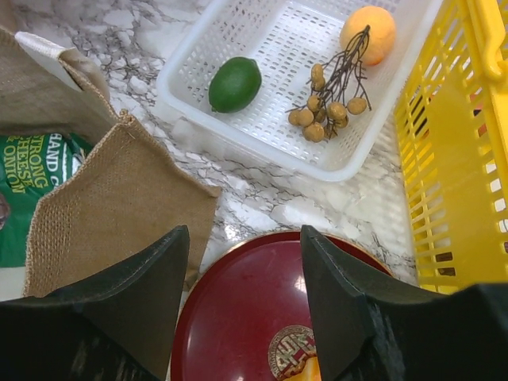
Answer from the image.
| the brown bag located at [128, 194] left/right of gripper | left |
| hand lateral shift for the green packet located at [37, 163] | left: 8.9 in |
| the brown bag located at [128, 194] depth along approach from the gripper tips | 3.0 in |
